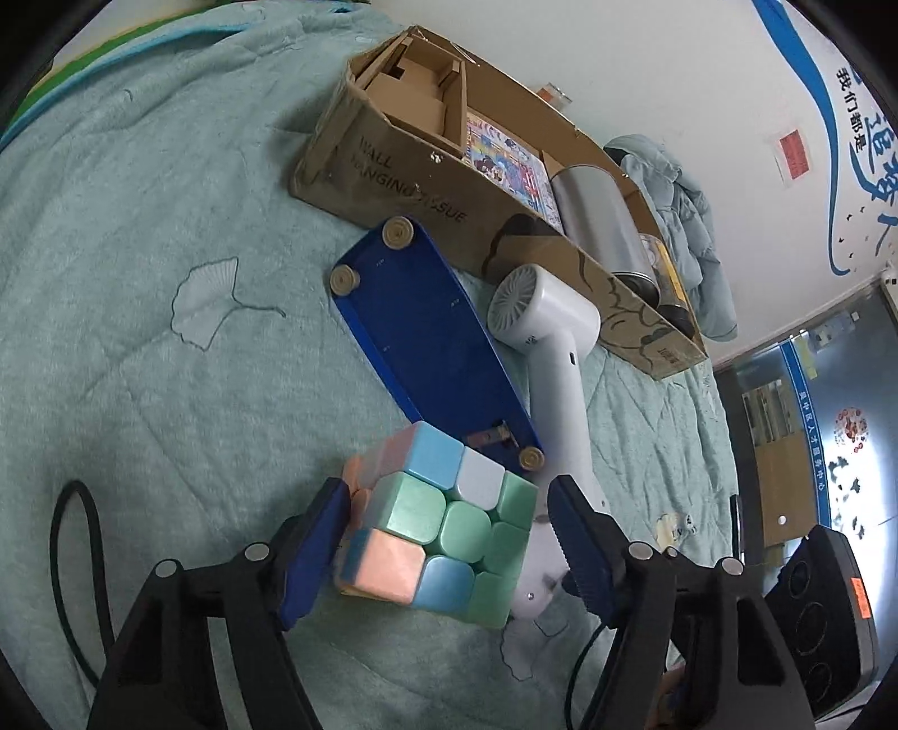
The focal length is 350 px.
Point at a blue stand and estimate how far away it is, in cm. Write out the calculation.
Pixel: (427, 332)
Edges: (387, 390), (485, 331)
Size in pixels = √((485 − 387)² + (390 − 331)²) = 114 px
True size ≈ 6.0 cm
Depth = focal length × true size / size in pixels = 350 × 6.0 / 114 = 18.4 cm
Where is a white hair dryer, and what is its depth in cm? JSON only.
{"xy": [550, 337], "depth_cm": 21.7}
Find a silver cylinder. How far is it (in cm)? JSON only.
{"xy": [601, 214], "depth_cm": 27.6}
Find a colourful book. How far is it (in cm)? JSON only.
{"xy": [505, 163], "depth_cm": 27.7}
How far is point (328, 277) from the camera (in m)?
0.182
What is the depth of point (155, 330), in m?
0.115
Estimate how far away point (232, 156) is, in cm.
16.0
